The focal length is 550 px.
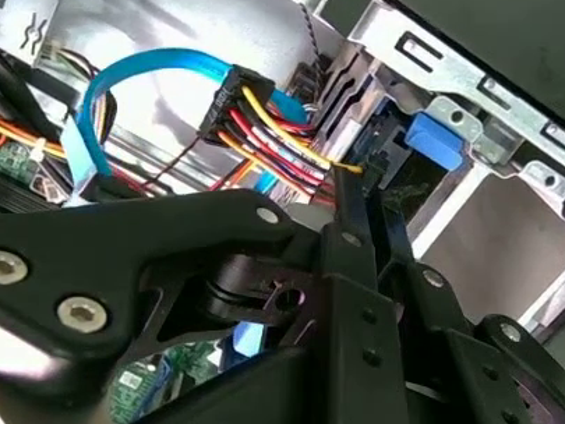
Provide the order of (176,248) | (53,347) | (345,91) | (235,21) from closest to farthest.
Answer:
(53,347), (176,248), (345,91), (235,21)

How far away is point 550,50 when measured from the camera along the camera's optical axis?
0.133m

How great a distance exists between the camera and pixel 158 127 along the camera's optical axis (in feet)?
1.068

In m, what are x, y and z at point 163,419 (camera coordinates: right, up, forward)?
(-0.014, -0.025, 0.067)

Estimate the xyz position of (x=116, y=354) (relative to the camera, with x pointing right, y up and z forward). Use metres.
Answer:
(-0.021, -0.018, 0.069)

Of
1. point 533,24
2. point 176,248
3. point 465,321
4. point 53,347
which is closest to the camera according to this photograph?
point 53,347

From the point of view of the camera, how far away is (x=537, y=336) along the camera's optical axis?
6.67 inches

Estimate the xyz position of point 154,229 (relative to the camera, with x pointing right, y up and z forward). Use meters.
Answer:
(-0.021, -0.003, 0.092)

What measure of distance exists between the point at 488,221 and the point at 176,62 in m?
0.166

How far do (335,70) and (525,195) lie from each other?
108 millimetres

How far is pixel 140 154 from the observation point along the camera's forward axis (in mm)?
332

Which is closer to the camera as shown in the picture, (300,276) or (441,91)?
(300,276)

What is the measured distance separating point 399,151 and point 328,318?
8.9 centimetres

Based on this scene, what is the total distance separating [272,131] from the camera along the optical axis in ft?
0.540

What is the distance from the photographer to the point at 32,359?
0.216 ft

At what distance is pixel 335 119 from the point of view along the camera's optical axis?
0.681 ft

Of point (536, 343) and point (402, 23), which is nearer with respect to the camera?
point (536, 343)

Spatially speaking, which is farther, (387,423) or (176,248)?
(176,248)

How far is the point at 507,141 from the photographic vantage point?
163mm

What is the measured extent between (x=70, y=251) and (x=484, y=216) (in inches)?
9.04

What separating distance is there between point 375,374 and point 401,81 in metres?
0.117

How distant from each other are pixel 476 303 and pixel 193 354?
0.200 m

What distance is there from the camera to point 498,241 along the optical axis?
0.806 ft
